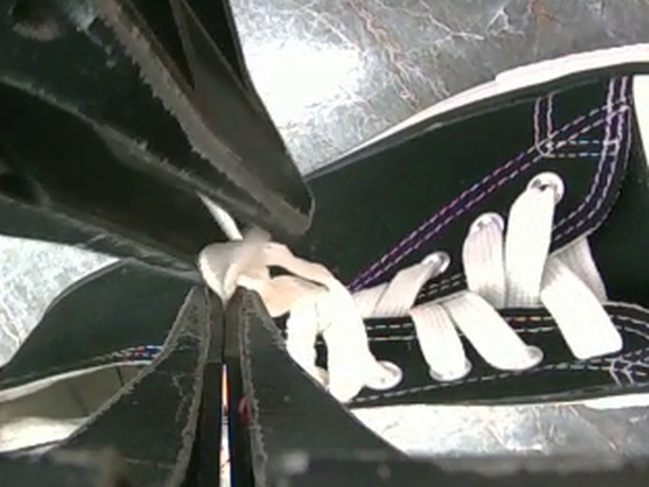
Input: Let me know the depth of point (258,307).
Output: 0.135 m
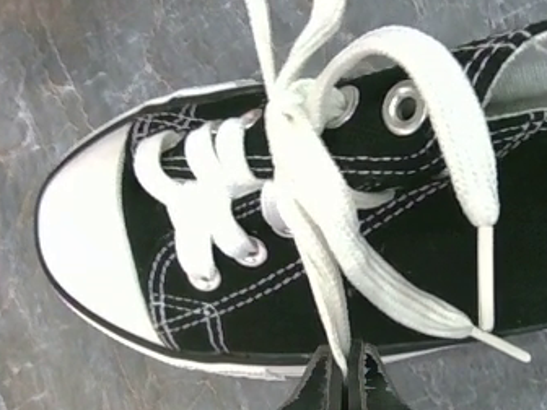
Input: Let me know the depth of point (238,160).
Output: 0.150 m
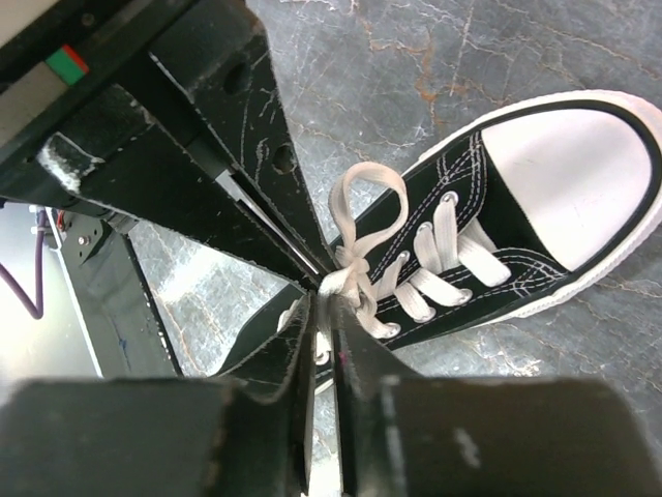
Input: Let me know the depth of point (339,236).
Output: 0.254 m
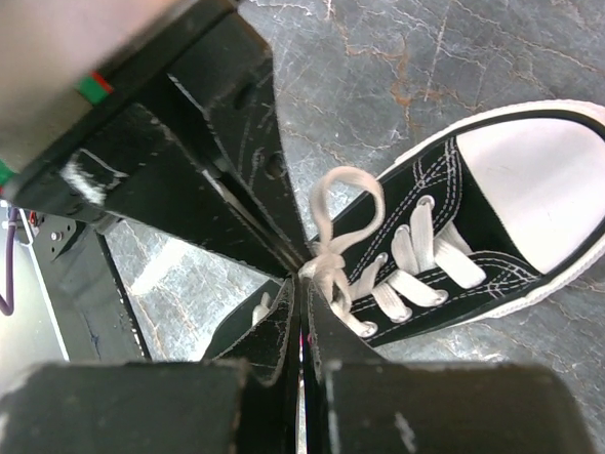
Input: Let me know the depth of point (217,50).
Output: 0.084 m
